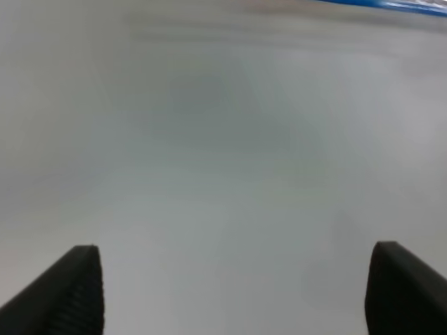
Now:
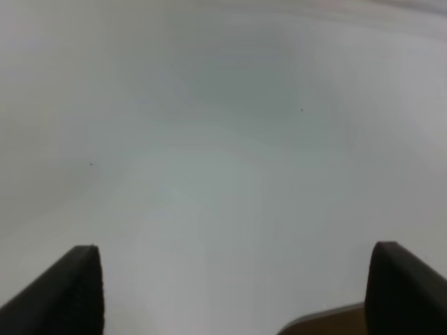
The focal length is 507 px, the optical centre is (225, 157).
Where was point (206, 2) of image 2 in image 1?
[147, 32]
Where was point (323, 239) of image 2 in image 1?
[291, 285]
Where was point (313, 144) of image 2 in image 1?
[271, 180]
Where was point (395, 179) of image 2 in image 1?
[357, 210]
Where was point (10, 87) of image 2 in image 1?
out of view
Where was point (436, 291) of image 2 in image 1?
on the gripper
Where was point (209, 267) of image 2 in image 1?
[175, 332]
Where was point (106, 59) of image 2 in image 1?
[44, 105]
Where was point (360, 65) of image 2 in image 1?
[311, 89]
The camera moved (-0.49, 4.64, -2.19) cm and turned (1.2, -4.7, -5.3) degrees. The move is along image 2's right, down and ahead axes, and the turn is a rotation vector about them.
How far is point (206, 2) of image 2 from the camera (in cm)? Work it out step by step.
Same point in image 1: (147, 32)
Lens distortion: small
Corrected for the turn = (147, 32) rotated by (-1.2, 4.7, 5.3) degrees = (201, 40)
Parallax in y = 40 - 2 = 38 px
Pixels from centre = 40 - 157 = -117 px
Depth = (focal length · move down - pixels from centre · move ahead) / parallax = (507 · 4.64 - (-117) · (-2.19)) / 38 = (2352.48 - 256.23) / 38 = 2096.25 / 38 = 55.2 cm
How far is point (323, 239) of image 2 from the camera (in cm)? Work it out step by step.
Same point in image 1: (291, 285)
Lens distortion: small
Corrected for the turn = (291, 285) rotated by (-1.2, 4.7, 5.3) degrees = (321, 306)
Parallax in y = 306 - 239 = 67 px
Pixels from centre = 306 - 157 = 149 px
Depth = (focal length · move down - pixels from centre · move ahead) / parallax = (507 · 4.64 - 149 · (-2.19)) / 67 = (2352.48 - (-326.31)) / 67 = 2678.79 / 67 = 40.0 cm
